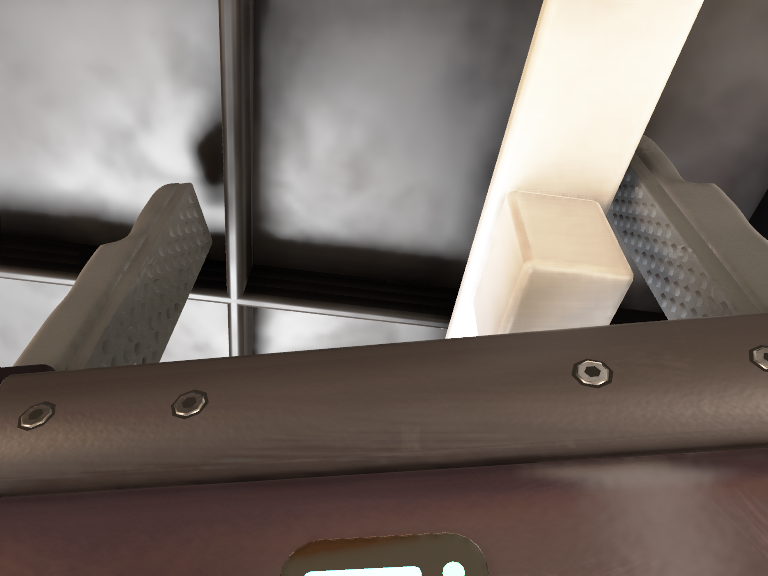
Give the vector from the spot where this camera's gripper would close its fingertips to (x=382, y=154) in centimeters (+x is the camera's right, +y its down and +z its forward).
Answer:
(-0.4, -1.1, 0.4)

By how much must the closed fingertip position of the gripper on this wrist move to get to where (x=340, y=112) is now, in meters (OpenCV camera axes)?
(-0.016, -0.021, -0.003)

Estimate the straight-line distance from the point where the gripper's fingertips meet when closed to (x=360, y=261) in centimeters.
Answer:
3.4

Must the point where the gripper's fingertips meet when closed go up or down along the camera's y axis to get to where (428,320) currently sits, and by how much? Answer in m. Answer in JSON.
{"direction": "down", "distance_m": 0.037}

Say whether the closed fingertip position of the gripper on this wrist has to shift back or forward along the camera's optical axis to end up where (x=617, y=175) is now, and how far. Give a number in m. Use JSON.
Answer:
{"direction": "back", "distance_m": 0.034}

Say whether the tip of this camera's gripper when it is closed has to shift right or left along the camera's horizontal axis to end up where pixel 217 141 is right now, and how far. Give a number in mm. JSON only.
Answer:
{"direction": "left", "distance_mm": 51}

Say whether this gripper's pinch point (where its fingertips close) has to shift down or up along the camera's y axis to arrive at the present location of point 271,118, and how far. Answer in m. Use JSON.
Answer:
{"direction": "up", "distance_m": 0.020}

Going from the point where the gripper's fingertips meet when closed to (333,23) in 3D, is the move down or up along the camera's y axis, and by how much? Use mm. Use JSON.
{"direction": "up", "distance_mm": 39}

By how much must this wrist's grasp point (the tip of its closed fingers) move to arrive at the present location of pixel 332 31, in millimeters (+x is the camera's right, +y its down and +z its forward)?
(-17, -38, -15)

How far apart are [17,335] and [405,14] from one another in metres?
0.17

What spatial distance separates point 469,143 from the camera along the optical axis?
164 millimetres

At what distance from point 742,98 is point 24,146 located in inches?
7.80

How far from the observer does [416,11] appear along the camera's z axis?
143mm

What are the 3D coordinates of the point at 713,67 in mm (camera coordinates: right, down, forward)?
(85, -57, 151)

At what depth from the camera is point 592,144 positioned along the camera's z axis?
0.404ft

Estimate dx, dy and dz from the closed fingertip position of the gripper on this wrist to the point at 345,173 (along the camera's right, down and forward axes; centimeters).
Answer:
(-1.5, -0.7, 0.8)

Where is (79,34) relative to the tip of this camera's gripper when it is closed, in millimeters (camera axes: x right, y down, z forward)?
(-81, -38, -14)

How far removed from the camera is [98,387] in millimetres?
79

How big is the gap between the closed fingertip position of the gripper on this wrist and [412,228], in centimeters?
2.1

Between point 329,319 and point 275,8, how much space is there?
0.10m
